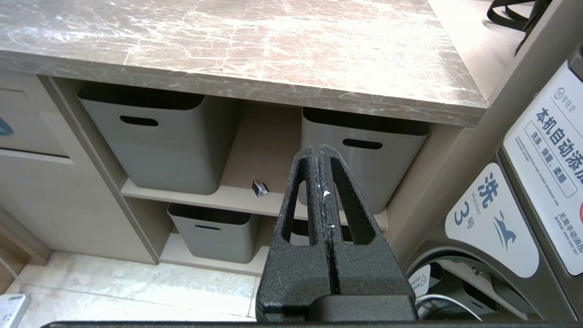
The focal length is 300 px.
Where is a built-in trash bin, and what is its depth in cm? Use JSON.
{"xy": [217, 231], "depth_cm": 91.1}
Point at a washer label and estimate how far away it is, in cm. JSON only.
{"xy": [484, 221], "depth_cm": 38.4}
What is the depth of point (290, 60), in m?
0.471
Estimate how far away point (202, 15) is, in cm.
57.0
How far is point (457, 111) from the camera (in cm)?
43.0
